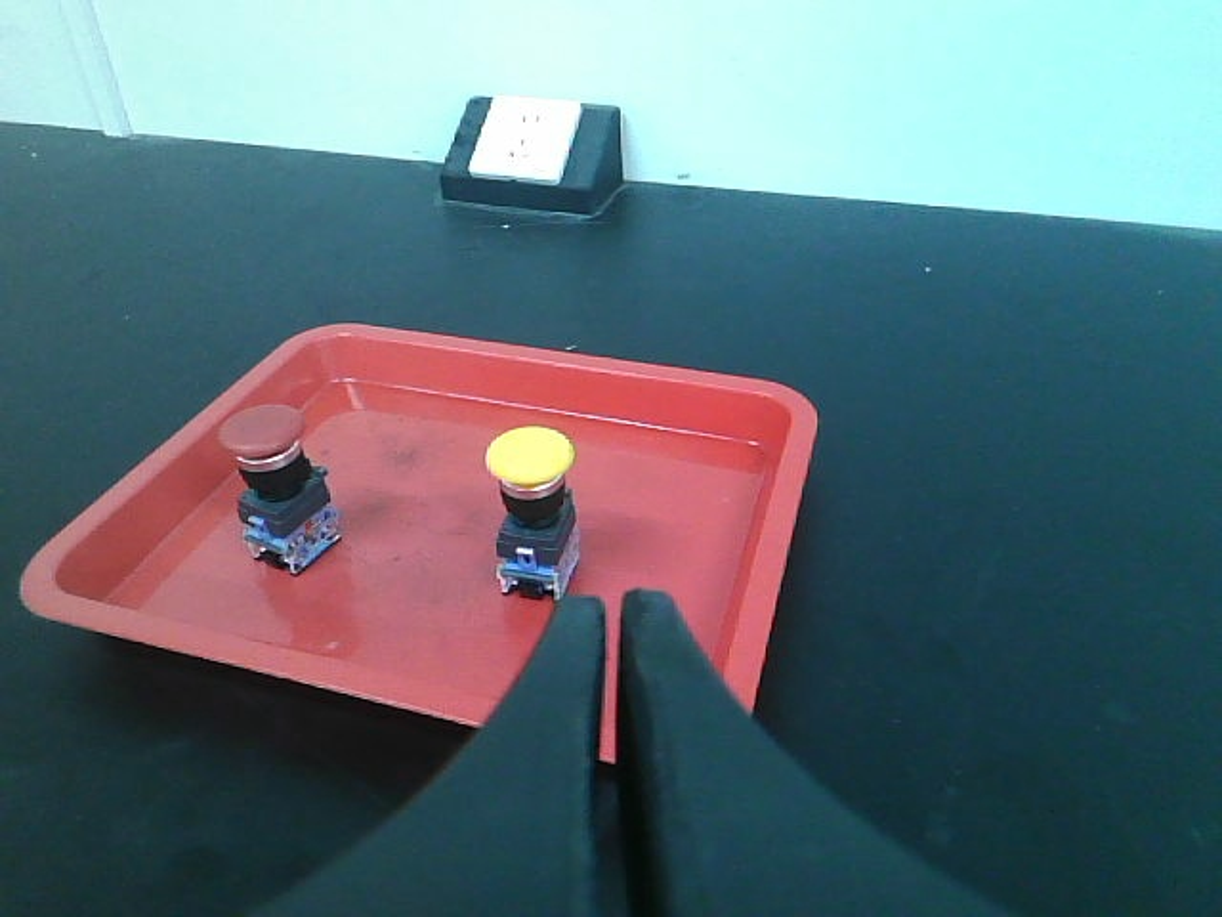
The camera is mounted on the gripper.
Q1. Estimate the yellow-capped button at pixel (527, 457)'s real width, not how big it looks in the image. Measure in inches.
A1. Roughly 1.5in.

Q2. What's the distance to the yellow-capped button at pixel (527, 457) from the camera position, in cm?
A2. It's about 41.1cm away.

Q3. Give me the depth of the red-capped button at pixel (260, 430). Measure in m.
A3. Somewhere near 0.432m.

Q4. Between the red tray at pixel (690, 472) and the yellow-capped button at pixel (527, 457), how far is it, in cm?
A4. Somewhere around 13.8cm.

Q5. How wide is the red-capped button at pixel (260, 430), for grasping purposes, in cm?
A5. 3.7cm or so.

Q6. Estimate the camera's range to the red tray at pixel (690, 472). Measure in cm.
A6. Close to 52.3cm.

